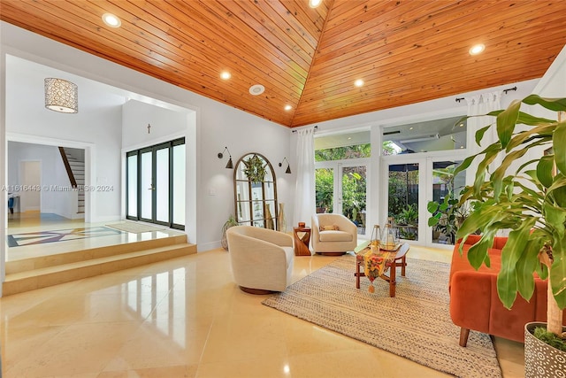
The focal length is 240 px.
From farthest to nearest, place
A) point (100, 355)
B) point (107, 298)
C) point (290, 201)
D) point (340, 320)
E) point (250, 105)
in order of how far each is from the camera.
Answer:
1. point (290, 201)
2. point (250, 105)
3. point (107, 298)
4. point (340, 320)
5. point (100, 355)

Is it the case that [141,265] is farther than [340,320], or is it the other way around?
[141,265]

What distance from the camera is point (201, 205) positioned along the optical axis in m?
4.42

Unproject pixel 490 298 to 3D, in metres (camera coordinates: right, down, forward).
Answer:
(1.41, 0.74, 1.64)

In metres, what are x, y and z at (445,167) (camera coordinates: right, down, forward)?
(3.12, -0.41, 4.64)

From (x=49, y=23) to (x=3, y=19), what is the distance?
0.39m

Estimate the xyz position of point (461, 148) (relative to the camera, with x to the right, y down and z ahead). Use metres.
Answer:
(3.29, -0.75, 4.46)

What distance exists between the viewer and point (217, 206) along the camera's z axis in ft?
15.4

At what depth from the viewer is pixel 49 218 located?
22.5 feet

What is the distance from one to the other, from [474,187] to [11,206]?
40.2ft

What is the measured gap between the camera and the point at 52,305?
2371 mm

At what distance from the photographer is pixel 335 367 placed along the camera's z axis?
1.59m

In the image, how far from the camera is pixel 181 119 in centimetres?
512

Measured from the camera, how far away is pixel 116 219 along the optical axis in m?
6.59

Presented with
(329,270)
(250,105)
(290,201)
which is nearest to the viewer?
(329,270)

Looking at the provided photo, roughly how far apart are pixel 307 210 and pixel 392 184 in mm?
1990

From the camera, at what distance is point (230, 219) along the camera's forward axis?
189 inches

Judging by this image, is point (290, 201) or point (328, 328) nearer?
point (328, 328)

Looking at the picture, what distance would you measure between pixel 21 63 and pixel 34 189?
23.0ft

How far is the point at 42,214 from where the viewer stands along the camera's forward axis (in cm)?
774

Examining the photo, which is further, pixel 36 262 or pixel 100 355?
pixel 36 262

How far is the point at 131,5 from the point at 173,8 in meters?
0.43

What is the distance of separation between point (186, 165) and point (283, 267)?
293cm
